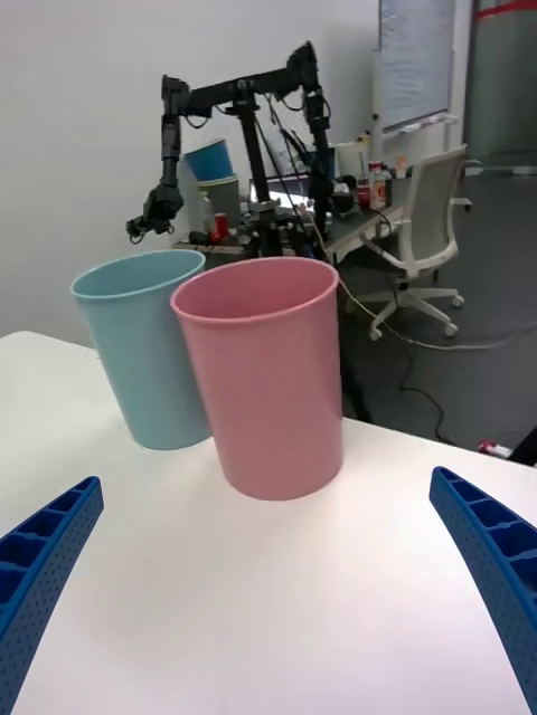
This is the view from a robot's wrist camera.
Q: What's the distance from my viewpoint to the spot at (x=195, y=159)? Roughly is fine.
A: approx. 6 feet
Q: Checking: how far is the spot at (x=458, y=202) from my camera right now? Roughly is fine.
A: approx. 15 feet
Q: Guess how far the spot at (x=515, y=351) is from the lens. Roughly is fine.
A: approx. 7 feet
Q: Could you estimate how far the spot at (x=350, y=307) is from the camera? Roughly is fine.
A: approx. 10 feet
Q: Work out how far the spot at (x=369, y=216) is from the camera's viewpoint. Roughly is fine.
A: approx. 7 feet
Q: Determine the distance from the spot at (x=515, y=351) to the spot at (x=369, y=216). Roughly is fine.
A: approx. 3 feet
